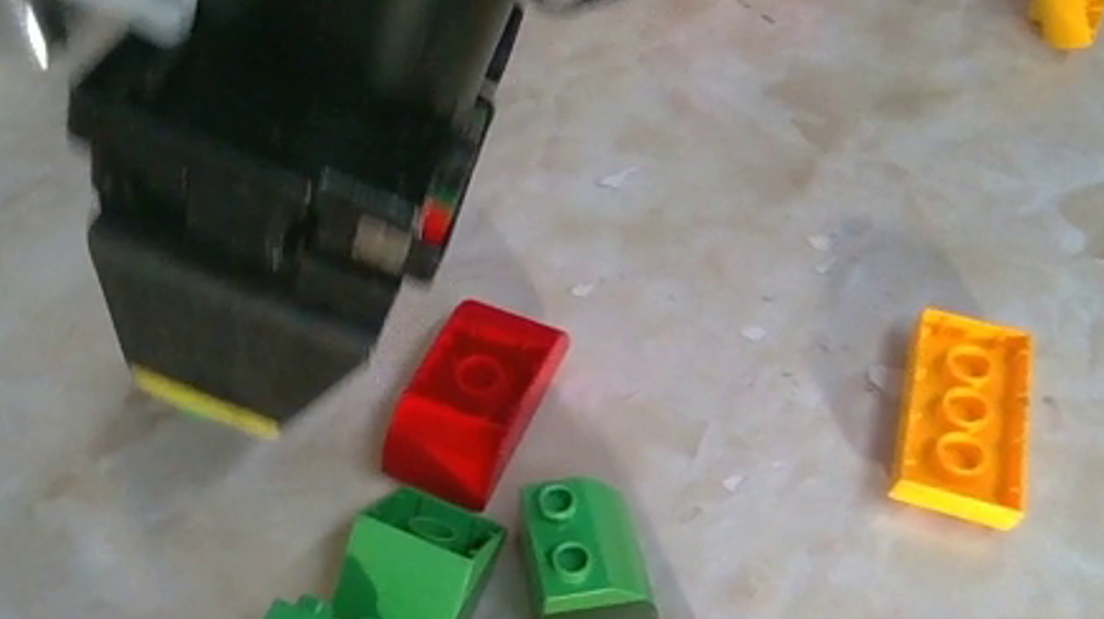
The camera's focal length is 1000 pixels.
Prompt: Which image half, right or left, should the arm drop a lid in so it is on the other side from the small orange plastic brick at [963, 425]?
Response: left

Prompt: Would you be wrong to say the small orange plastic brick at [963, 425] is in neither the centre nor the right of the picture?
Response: yes

